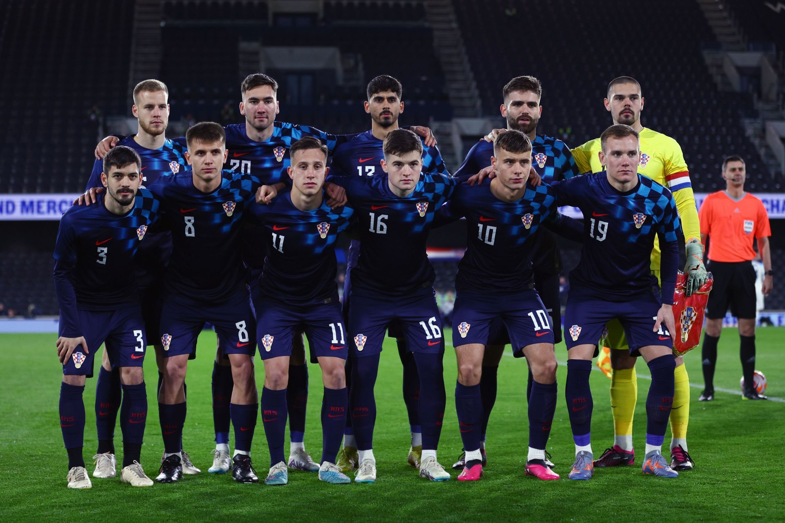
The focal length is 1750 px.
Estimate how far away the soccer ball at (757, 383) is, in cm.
1503.1
